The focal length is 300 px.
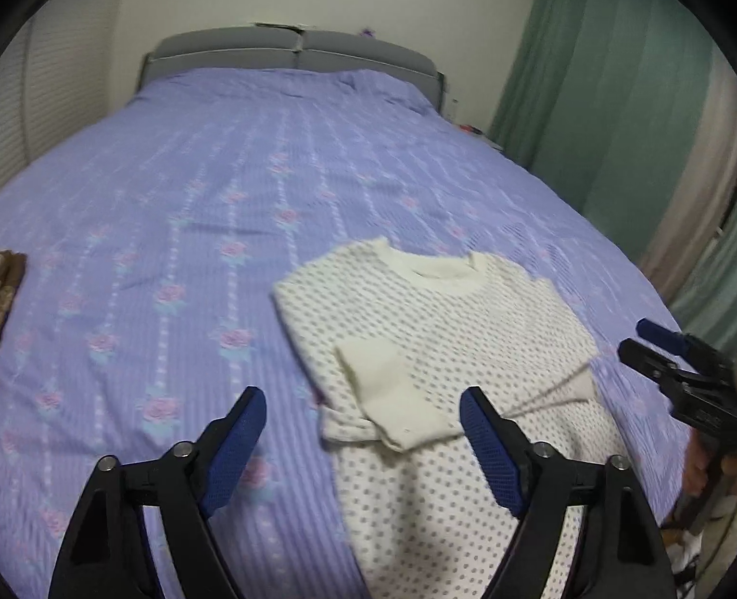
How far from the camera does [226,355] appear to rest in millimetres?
165

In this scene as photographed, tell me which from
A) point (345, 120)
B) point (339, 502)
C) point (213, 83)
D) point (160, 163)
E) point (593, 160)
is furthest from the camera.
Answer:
point (593, 160)

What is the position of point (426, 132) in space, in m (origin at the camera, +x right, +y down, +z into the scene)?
(0.163, -0.462, 0.715)

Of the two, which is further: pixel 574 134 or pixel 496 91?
pixel 496 91

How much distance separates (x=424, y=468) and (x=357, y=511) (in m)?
0.045

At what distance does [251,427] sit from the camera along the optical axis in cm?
9.6

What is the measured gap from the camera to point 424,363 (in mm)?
192

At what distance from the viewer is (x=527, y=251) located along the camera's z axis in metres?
0.363

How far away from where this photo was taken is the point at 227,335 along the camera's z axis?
0.174 m

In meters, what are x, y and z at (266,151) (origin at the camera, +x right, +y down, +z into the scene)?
(-0.145, -0.215, 0.371)

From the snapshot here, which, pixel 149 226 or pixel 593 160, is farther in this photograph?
pixel 593 160

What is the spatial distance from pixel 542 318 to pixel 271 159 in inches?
14.77

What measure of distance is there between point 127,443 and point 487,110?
8.500ft

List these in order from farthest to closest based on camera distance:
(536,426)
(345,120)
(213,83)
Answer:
(213,83) > (345,120) > (536,426)

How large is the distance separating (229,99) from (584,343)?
1.053 m

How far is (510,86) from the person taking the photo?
1.601m

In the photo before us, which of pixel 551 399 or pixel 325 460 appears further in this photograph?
pixel 551 399

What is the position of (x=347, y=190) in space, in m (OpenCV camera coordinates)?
(-0.024, -0.125, 0.323)

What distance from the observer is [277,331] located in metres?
0.186

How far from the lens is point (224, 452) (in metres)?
0.071

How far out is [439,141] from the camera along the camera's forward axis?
64.5 centimetres

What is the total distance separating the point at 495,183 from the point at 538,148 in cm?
149.0

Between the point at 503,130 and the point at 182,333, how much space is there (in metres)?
2.362
